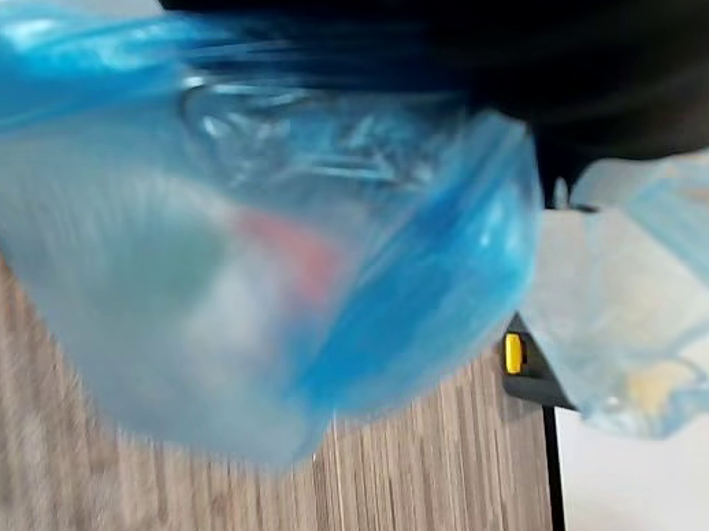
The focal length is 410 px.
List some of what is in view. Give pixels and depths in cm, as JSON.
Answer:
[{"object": "bag", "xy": [247, 230], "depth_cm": 11.1}]

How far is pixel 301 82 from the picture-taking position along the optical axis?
0.077 metres

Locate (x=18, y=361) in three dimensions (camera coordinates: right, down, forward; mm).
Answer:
(-391, 112, 502)

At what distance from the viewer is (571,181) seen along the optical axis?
0.078m

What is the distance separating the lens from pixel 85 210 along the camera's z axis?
12.5 centimetres

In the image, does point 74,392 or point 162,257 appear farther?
point 74,392

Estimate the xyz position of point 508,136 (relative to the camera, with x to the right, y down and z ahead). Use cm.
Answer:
(2.7, -2.3, 7.2)

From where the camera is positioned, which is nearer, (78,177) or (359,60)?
(359,60)

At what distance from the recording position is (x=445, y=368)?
0.116 m

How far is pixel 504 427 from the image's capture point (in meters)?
1.467

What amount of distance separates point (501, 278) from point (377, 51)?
51mm

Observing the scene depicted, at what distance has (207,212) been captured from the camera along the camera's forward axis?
113 millimetres

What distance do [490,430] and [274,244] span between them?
4.842 ft

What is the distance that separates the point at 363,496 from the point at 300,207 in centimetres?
98.1

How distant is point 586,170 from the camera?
7.5 cm

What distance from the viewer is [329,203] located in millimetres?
90

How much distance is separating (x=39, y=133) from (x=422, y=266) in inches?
4.00

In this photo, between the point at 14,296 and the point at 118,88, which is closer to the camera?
the point at 118,88
